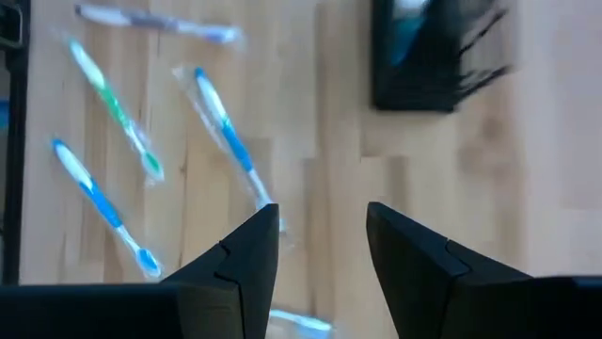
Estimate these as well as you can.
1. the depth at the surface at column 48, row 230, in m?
0.322
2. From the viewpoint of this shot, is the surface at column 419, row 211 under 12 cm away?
No
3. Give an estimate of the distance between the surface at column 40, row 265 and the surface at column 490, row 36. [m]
0.509
